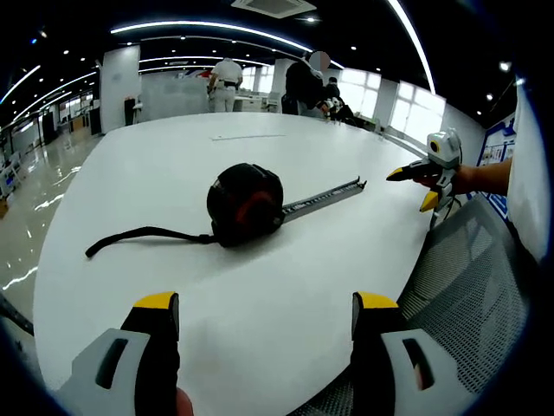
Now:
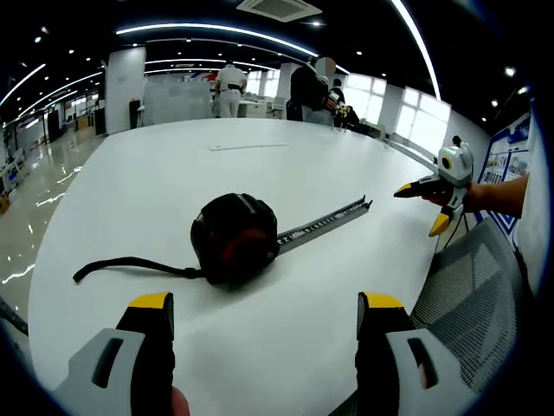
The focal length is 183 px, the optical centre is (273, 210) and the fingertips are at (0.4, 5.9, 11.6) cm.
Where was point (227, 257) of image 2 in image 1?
[239, 220]
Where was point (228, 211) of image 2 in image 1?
[243, 175]
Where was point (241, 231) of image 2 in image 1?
[254, 192]
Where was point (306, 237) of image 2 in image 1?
[308, 209]
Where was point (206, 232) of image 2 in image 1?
[223, 195]
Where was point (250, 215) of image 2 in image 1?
[262, 178]
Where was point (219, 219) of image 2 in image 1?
[234, 182]
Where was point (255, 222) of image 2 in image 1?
[266, 186]
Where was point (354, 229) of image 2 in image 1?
[350, 204]
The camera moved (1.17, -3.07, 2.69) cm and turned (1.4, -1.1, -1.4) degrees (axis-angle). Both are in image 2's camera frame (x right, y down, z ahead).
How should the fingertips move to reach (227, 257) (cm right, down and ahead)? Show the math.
Match in image 1: (239, 220)
Lens distortion: too large to triangulate
Estimated depth ≈ 15.1 cm
Right of the camera ≈ -4.0 cm
Down from the camera ≈ 4.1 cm
Offset = (right, down, depth) - fingertips = (-4.0, 4.1, 15.1) - (0.4, 5.9, 11.6) = (-4.4, -1.8, 3.5) cm
Between the fingers? no
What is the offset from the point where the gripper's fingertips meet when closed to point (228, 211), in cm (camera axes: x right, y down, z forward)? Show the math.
Match in image 1: (243, 175)
Lens distortion: small
With the camera's turn undone = (243, 175) rotated by (-1.4, 1.1, 1.4) degrees = (248, 179)
Disparity in y = 179 - 211 = -32 px
Pixels from centre = 179 - 210 = -31 px
Depth = (focal length · move down - pixels from centre · move ahead) / disparity = (183 · (-3.07) - (-31) · 2.69) / (-32) = (-561.81 - (-83.39)) / (-32) = -478.42 / (-32) = 15.0 cm
Right of the camera = (x - centre x) · depth / focal length = (228 - 273) · 15.0 / 183 = -3.7 cm
Down from the camera = (y - centre y) · depth / focal length = (211 - 210) · 15.0 / 183 = 0.1 cm
Offset = (right, down, depth) - fingertips = (-3.7, 0.1, 15.0) - (0.4, 5.9, 11.6) = (-4.1, -5.8, 3.4) cm
Between the fingers? no
